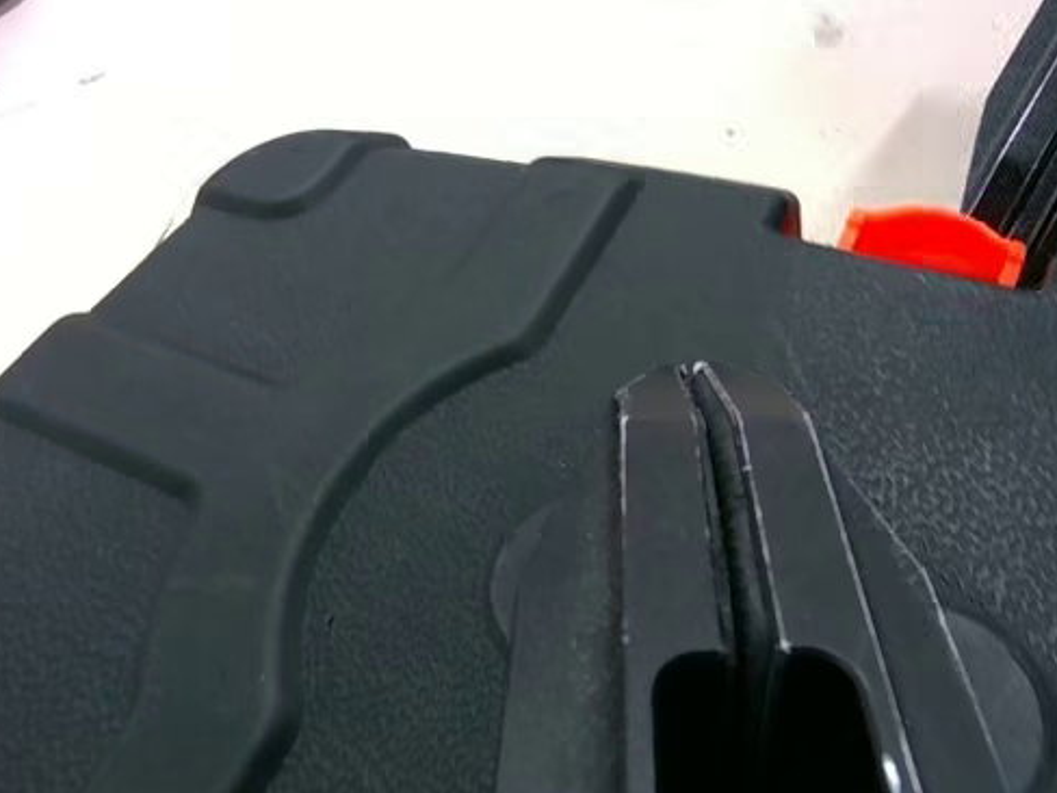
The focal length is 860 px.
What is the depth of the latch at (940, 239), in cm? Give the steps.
Physical span: about 2.7 cm
Opposite edges: (848, 220), (1024, 258)
Span in the image = sqrt((1024 - 848)^2 + (258 - 220)^2) = 180 px
Depth = focal length * physical span / span in the image = 860 * 2.7 / 180 = 12.9 cm
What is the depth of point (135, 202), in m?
0.288
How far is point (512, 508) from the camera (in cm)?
10.2
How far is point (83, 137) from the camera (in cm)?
32.1
